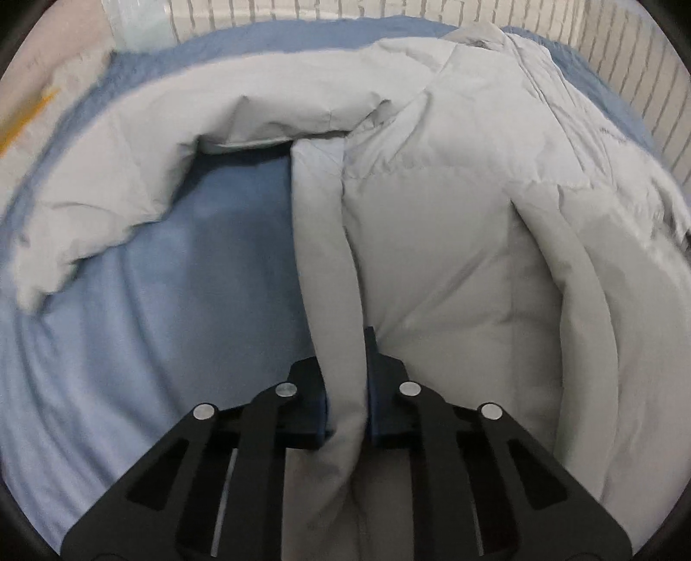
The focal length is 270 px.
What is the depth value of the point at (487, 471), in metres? Roughly 0.050 m from the viewpoint.
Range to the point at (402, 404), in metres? 0.075 m from the camera.
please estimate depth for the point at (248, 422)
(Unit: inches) 2.5 in.
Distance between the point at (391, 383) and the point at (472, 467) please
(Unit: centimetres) Around 4.0 cm, point to point.
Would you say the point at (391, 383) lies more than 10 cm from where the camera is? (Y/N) N
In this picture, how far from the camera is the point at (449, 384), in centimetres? Roughly 9.9 cm from the viewpoint.
